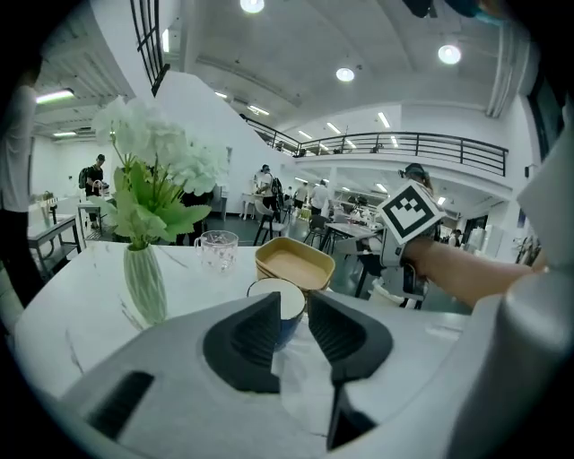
camera-to-cup at (287, 290) distance: 18 cm
which farther point (300, 304) vs point (214, 116): point (214, 116)
